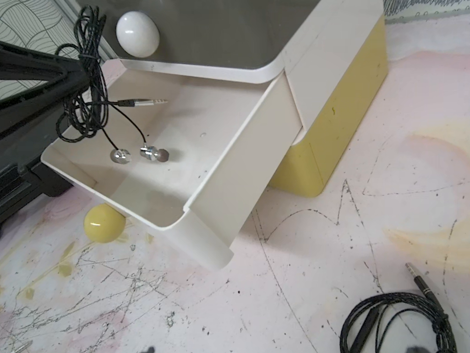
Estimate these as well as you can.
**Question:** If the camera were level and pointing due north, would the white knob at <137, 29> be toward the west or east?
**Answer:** west

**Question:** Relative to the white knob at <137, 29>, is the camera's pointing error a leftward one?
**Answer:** no

